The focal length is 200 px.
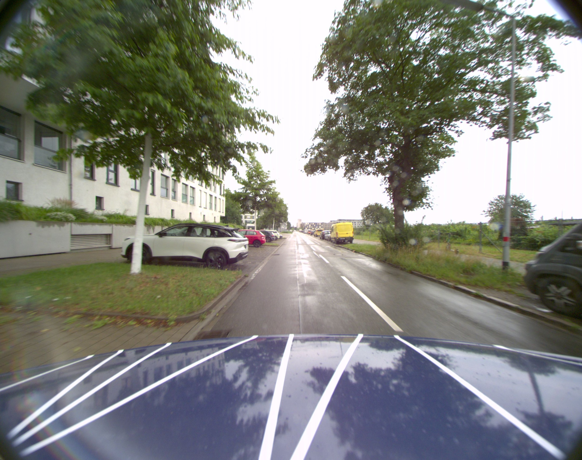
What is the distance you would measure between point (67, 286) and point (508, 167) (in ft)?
40.9

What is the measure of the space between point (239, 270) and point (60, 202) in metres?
10.2

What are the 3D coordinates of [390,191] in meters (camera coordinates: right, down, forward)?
(5.83, -2.43, 12.12)

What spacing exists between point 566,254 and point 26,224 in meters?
15.6

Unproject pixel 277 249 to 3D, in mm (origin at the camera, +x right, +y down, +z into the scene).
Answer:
(-1264, 1481, 17271)

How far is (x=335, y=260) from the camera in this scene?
10314 millimetres

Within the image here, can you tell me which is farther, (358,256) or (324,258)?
(358,256)

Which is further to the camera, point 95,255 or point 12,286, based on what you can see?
point 95,255

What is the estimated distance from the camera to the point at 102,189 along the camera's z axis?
44.9ft

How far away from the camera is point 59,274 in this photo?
564cm

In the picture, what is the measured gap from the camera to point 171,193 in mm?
21309

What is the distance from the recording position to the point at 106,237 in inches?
431

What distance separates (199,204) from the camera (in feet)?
91.6

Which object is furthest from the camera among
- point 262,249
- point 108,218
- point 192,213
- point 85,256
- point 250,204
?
point 192,213

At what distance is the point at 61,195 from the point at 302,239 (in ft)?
74.0

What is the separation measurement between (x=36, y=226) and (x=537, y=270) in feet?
50.2

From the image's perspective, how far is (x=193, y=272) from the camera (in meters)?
7.00

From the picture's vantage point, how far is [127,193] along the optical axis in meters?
15.7

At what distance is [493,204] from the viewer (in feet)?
228

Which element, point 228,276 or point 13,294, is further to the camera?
point 228,276

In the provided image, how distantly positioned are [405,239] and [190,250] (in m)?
9.85

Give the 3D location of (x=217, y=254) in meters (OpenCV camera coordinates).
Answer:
(-2.76, 0.84, 7.60)

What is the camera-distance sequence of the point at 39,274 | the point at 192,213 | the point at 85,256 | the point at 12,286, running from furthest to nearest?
the point at 192,213 > the point at 85,256 > the point at 39,274 > the point at 12,286
